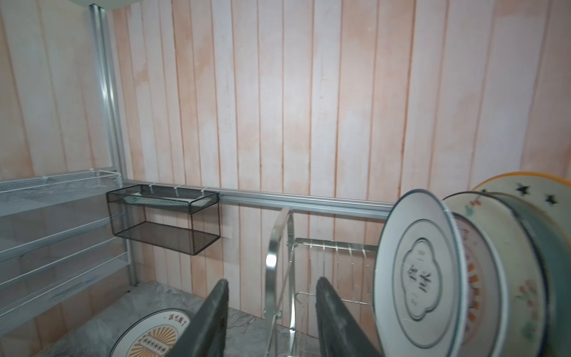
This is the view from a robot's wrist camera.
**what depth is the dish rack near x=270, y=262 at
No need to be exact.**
0.23 m

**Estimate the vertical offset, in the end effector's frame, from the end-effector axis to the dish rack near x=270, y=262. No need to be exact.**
down: 0.10 m

